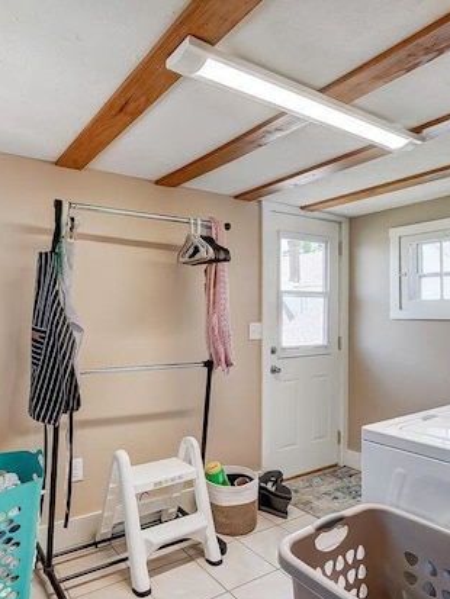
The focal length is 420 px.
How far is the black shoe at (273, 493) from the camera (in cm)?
286.2
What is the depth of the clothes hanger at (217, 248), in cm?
244.1
